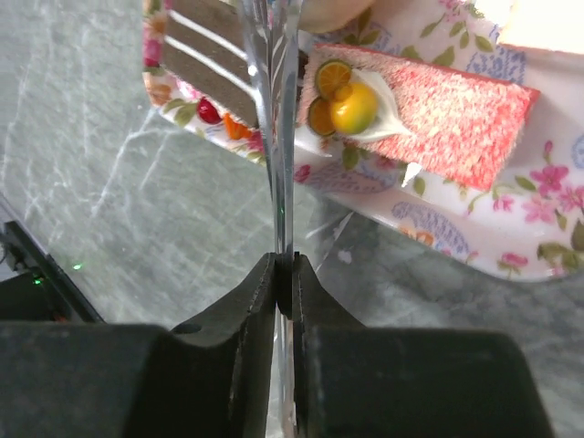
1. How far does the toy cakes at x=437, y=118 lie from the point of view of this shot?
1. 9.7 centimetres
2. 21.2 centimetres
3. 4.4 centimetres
1.
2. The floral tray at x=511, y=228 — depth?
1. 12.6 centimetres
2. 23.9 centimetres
1.
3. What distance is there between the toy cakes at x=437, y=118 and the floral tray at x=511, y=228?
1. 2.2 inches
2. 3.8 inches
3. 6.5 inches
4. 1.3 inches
1.
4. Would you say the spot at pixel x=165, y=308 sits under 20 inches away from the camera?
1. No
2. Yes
2.
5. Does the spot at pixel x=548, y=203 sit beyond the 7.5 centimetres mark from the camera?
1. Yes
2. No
1.
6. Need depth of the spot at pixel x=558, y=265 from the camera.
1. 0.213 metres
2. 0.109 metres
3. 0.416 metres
2.
